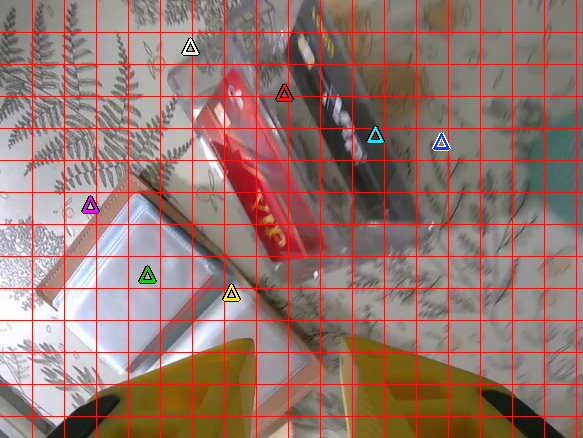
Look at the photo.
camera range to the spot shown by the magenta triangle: 212 mm
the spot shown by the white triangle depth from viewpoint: 186 mm
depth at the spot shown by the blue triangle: 177 mm
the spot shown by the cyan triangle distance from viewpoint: 121 mm
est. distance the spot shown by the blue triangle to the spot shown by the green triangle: 173 mm
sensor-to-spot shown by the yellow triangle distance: 200 mm
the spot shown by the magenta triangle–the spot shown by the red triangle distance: 134 mm
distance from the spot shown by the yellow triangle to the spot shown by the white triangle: 134 mm
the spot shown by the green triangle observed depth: 200 mm
